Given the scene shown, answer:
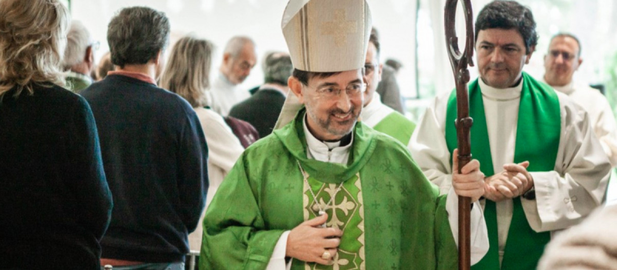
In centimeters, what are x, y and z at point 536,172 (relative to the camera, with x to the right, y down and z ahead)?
(87, 14, 307)

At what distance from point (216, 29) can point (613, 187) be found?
16.3 feet

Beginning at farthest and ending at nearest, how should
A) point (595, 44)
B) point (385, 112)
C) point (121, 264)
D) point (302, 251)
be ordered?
point (595, 44), point (385, 112), point (121, 264), point (302, 251)

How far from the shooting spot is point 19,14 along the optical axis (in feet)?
8.32

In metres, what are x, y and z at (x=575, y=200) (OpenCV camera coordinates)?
(1.04, 0.26, 3.12)

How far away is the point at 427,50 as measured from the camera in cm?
936

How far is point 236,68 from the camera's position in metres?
6.10

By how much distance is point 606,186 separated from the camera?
321 centimetres

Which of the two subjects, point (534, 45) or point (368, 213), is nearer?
point (368, 213)

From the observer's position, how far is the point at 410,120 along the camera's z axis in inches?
150

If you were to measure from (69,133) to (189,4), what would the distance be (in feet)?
21.9

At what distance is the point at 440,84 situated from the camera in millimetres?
8914

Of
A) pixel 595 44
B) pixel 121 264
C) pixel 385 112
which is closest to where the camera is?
pixel 121 264

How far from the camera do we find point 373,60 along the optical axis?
11.8 feet

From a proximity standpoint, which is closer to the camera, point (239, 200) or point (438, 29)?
point (239, 200)

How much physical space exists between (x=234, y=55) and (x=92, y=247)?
3599 mm

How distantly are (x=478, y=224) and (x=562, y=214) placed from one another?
2.20ft

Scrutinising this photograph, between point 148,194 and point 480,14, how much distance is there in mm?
1506

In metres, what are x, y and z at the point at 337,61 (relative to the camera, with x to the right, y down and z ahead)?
(0.09, -0.24, 2.58)

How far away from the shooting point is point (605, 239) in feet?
3.11

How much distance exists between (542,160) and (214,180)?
170 centimetres

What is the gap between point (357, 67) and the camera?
2.59 meters

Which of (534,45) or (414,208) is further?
(534,45)
